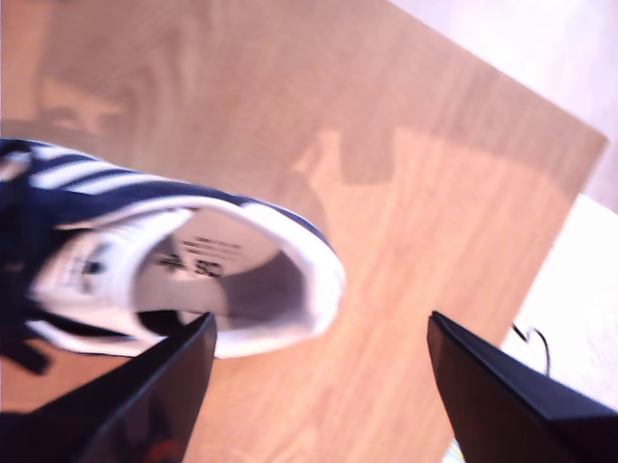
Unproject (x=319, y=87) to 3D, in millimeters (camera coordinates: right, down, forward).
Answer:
(3, -92, 281)

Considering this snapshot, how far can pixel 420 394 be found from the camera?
0.952 ft

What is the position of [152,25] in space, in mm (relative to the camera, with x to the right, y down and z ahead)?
(-100, -127, 271)

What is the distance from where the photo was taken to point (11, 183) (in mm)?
200

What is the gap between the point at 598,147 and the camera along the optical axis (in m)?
0.302

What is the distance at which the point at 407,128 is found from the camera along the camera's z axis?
28.8 cm

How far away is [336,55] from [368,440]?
250mm

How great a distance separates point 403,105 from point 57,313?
0.745ft

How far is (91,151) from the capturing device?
0.268 m

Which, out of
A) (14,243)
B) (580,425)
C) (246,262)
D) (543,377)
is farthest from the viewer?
(246,262)

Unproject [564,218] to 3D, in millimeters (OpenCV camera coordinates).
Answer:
(169, -9, 300)

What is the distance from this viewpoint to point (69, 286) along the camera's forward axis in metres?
0.186

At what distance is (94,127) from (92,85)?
1.01 inches

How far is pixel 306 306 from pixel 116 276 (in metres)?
0.088

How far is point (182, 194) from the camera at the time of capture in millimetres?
204

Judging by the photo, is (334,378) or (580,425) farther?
(334,378)

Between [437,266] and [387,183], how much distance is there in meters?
0.064

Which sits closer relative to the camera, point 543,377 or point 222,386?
point 543,377

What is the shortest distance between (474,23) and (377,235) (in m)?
0.176

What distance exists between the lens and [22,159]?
21.2 cm

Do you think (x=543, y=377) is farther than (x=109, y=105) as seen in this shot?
No

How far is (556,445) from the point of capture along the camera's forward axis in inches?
2.94

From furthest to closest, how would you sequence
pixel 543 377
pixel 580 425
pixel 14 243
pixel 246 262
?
pixel 246 262 → pixel 14 243 → pixel 543 377 → pixel 580 425
